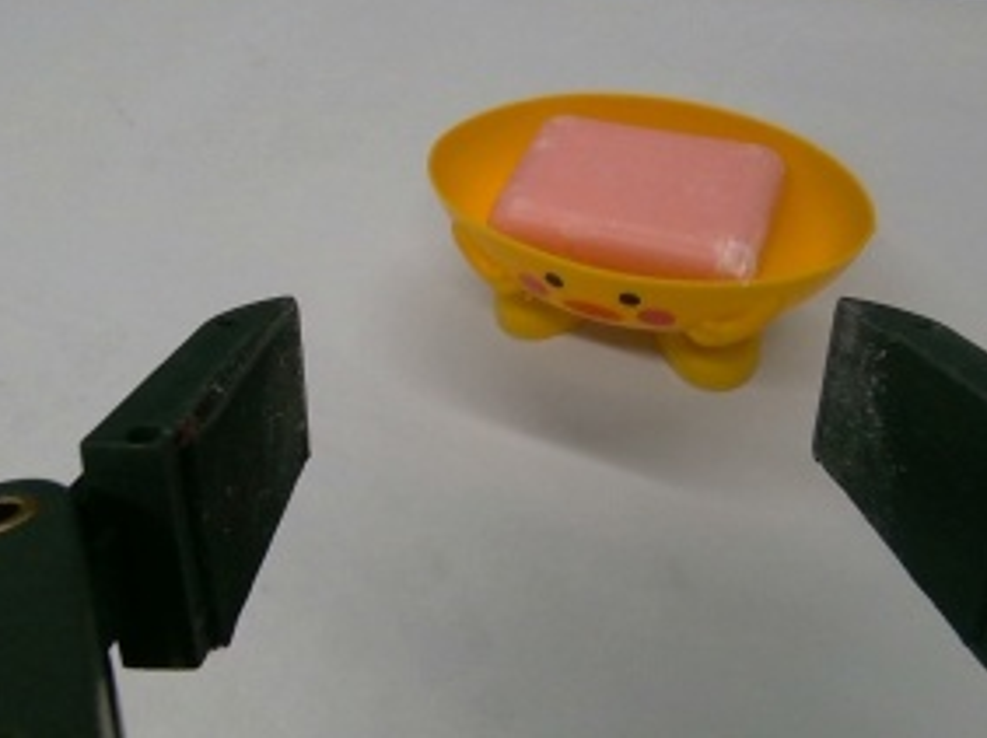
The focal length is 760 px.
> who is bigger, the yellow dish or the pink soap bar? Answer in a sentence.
The yellow dish is larger.
